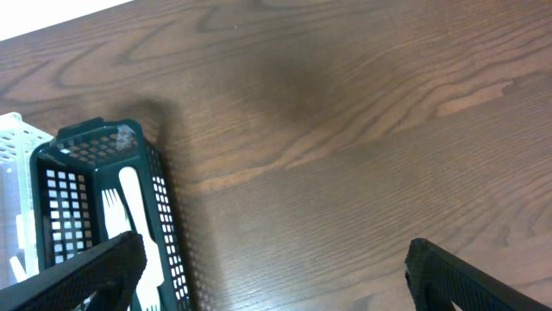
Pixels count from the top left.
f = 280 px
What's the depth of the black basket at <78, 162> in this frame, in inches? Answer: 13.9
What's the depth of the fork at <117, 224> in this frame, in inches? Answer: 14.2
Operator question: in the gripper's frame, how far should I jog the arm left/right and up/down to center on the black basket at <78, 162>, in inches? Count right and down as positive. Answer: [-9.9, 3.4]
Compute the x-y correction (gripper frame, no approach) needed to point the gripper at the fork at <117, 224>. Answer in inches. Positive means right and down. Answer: [-8.0, 6.4]
